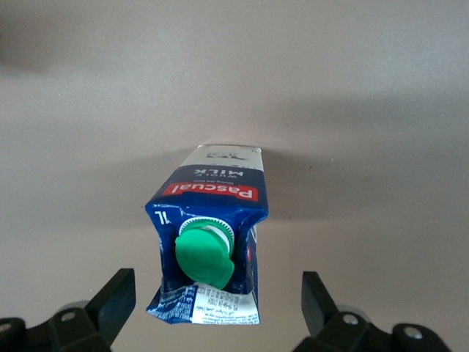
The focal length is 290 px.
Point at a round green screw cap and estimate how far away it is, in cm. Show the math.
Location: (206, 253)
Edge pixels: (204, 217), (204, 282)
Size in the image = 282 - 217 = 65 px
True size: about 3.4 cm
Distance = focal length * true size / size in the image = 290 * 3.4 / 65 = 15.2 cm
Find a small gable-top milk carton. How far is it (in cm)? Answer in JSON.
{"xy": [213, 235], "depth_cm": 14.5}
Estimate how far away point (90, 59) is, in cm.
31.5
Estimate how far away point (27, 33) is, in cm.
30.9
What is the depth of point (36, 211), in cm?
37.0
